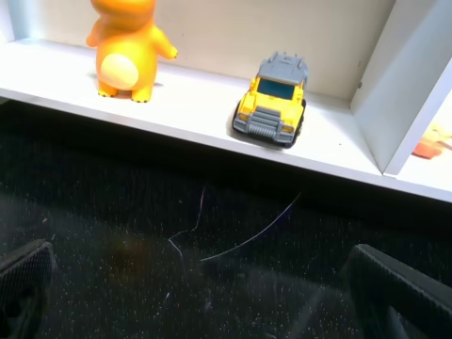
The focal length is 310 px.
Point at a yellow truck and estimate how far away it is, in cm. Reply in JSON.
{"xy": [272, 98], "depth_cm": 27.9}
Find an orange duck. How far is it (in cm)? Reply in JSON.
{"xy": [124, 47], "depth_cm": 30.4}
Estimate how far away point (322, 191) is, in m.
0.39
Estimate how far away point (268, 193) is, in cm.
37.7
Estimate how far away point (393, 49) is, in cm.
31.6
